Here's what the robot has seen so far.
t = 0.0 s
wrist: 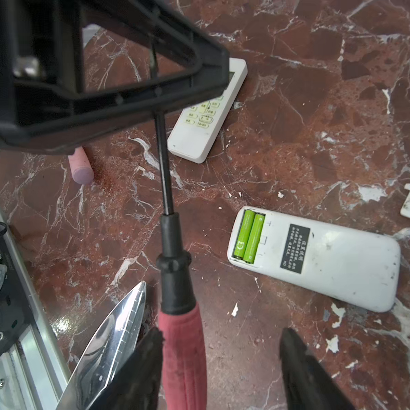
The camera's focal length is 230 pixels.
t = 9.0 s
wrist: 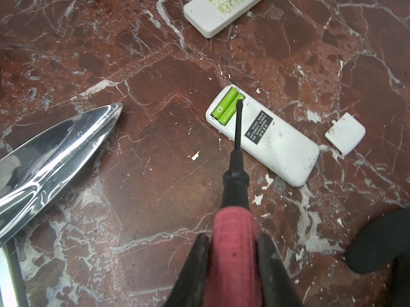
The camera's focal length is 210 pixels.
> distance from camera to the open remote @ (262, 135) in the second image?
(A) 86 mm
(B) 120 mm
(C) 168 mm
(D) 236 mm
D
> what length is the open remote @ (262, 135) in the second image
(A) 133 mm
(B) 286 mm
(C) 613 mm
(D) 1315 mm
A
